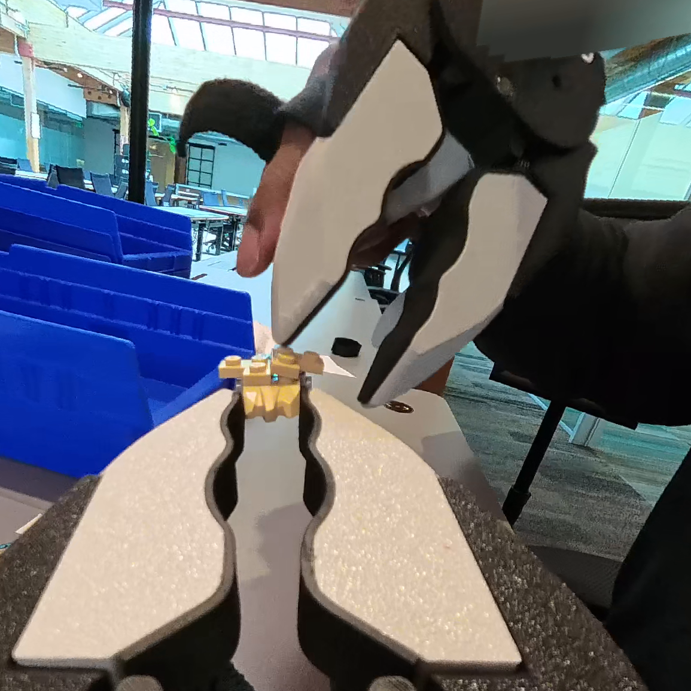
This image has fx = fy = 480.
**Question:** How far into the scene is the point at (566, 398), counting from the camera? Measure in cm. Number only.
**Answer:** 42.6

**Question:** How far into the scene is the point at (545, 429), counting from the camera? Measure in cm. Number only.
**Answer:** 93.0

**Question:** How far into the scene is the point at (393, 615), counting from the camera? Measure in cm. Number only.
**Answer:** 6.4

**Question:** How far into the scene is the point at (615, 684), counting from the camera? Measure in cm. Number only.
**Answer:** 5.9

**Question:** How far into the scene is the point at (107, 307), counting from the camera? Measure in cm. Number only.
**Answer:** 45.2

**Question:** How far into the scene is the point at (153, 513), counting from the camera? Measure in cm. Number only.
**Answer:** 7.7

